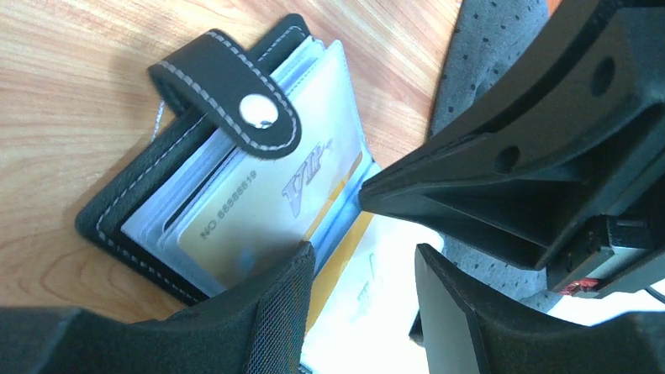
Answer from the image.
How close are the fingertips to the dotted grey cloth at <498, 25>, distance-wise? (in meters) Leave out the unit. 0.216
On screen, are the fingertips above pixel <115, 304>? yes
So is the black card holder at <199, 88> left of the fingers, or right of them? left
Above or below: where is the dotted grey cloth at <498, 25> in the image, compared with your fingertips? above
